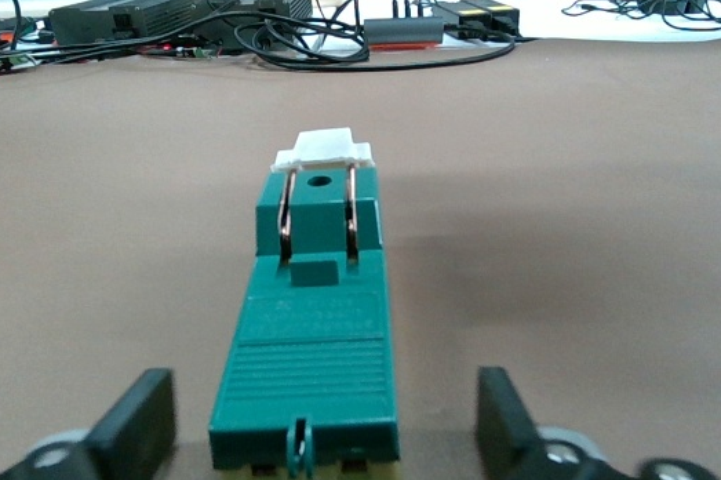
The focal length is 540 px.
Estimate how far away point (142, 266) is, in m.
0.232
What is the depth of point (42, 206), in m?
0.291
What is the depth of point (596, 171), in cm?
29.7
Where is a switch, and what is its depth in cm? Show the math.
Location: (315, 337)
Edge pixels: (236, 326), (390, 315)
Size in pixels = √((390 − 236)² + (326 − 315)²) = 154 px
Actual size ≈ 4.3 cm
Depth = focal length × actual size ÷ size in pixels = 540 × 4.3 ÷ 154 = 15.1 cm
